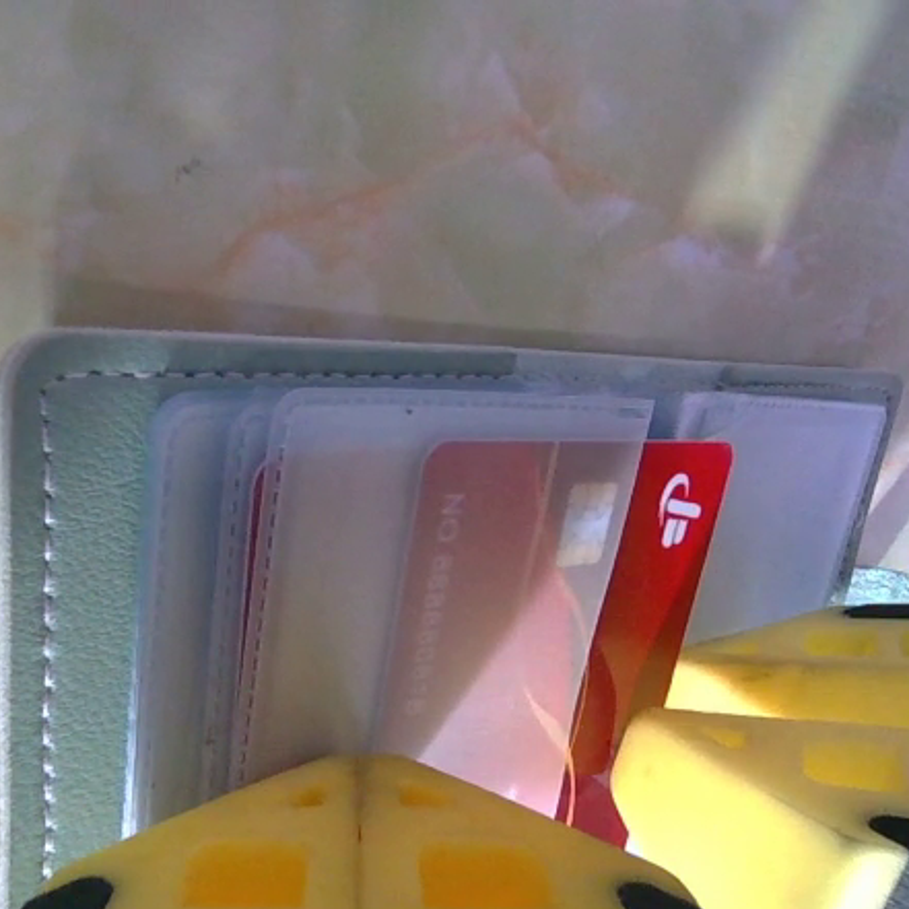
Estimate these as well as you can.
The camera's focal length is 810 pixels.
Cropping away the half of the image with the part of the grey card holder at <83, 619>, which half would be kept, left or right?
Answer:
right
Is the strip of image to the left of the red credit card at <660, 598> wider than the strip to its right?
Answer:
yes
